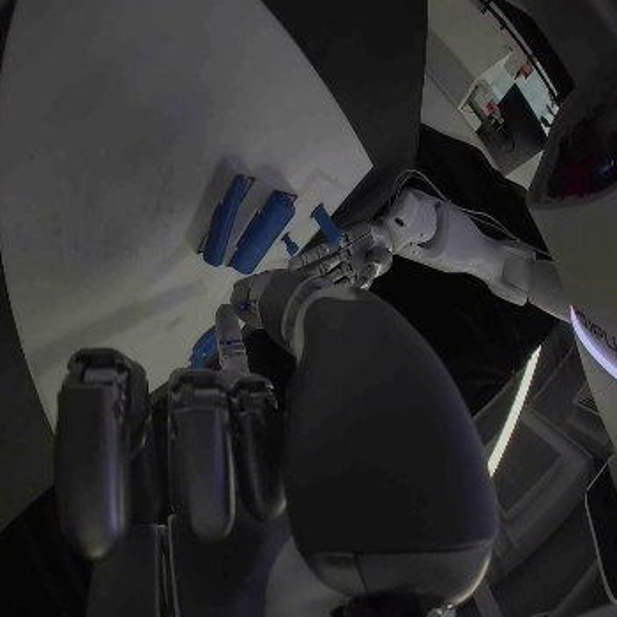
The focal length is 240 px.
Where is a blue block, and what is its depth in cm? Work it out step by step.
Location: (278, 209)
Edge pixels: (235, 269), (289, 195)
Size in the image = √((289 - 235)² + (269 - 195)²) = 92 px
Physical size ≈ 6.2 cm
Depth = focal length · physical size / size in the image = 240 · 6.2 / 92 = 16.2 cm
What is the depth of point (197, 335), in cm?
31.7
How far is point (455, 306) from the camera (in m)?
1.068
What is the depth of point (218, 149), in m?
0.109
